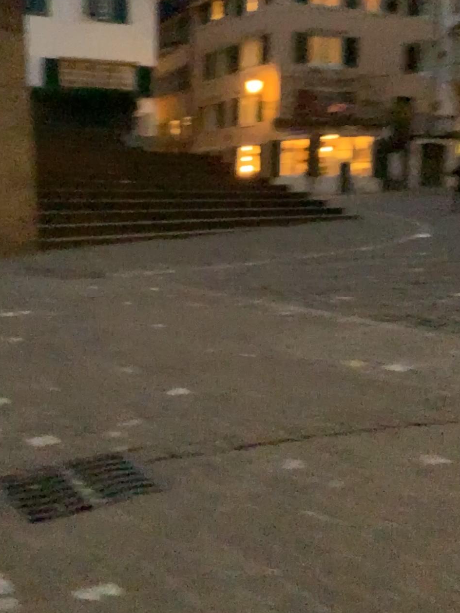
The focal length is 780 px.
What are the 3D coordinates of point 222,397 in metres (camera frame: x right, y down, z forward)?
(-0.03, 0.40, 3.51)

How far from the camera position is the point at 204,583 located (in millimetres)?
1840

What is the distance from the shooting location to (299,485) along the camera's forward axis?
2.50 meters

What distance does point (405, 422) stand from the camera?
3.15m

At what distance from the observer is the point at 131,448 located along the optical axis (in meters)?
2.88

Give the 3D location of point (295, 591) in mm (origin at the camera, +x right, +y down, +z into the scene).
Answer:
(145, 634, 1800)

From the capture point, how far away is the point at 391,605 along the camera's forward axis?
68.1 inches

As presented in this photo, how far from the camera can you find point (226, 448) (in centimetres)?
287

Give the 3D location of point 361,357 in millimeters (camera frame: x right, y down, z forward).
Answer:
(699, 268, 4239)

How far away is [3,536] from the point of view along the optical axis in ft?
6.99

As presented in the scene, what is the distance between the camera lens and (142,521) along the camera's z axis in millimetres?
2240

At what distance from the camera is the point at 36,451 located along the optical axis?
9.25 ft
